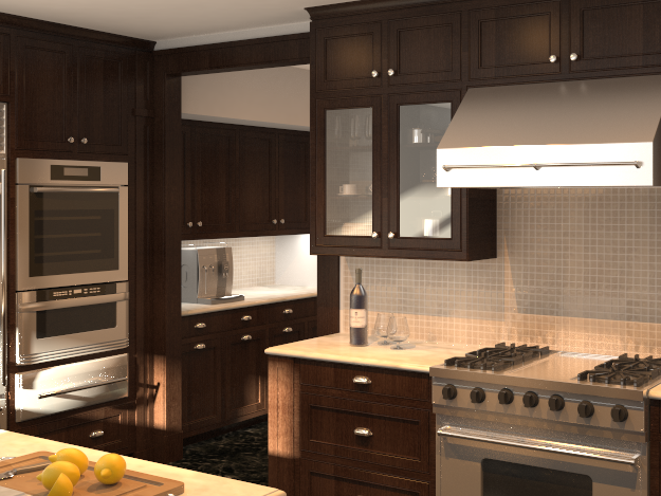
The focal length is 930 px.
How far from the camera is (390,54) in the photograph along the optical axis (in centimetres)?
442

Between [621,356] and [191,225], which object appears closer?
[621,356]

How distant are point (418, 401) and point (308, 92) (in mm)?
3476

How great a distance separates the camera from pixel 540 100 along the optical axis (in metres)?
3.89

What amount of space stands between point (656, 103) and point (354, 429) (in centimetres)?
194

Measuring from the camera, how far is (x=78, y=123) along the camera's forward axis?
5339 millimetres

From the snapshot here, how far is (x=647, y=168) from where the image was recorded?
3437mm

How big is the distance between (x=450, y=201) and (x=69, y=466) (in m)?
2.44

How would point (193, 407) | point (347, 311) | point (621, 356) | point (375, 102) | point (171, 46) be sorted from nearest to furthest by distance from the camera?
point (621, 356) < point (375, 102) < point (347, 311) < point (171, 46) < point (193, 407)

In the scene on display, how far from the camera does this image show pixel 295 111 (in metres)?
6.86

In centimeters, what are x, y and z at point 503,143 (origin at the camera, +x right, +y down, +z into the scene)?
(71, -43, 379)

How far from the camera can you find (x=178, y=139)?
583 cm

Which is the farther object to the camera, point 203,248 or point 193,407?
point 203,248

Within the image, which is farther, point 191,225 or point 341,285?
point 191,225

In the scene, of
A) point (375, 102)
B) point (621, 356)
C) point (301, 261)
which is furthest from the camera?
point (301, 261)

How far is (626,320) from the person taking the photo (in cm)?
411

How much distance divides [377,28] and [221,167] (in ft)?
8.19

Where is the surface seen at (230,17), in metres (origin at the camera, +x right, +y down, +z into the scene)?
(-0.54, -1.23, 4.96)

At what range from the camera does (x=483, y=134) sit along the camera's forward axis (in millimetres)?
3893

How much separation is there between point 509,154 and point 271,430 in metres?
1.79

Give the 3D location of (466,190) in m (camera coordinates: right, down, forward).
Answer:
(0.62, -0.26, 4.22)

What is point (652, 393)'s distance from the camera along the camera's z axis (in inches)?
136

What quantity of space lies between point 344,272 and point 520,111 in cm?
150
